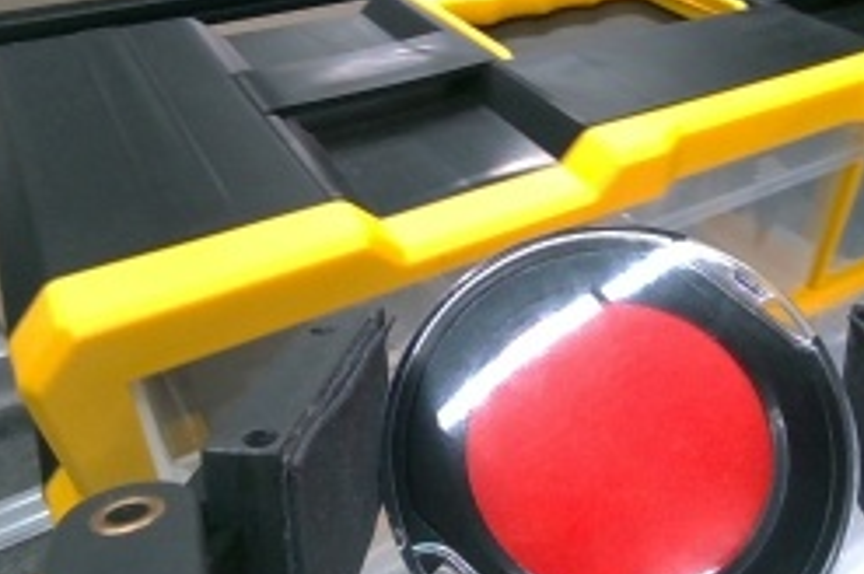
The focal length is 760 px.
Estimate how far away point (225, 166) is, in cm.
17.9
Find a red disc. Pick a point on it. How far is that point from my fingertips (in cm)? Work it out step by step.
Where the fingertips would meet: pixel (600, 365), depth ≈ 11.4 cm
Red disc: pixel (620, 460), depth ≈ 8.1 cm
Forward = object depth - fingertip depth = 8.1 - 11.4 = -3.3 cm
Right of the fingertips ≈ -0.1 cm
Down from the fingertips ≈ 0.8 cm
Distance = sqrt(forward^2 + right^2 + down^2) = sqrt((-3.3)^2 + (-0.1)^2 + 0.8^2) = 3.4 cm
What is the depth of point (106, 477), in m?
0.16
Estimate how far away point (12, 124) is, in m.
0.19
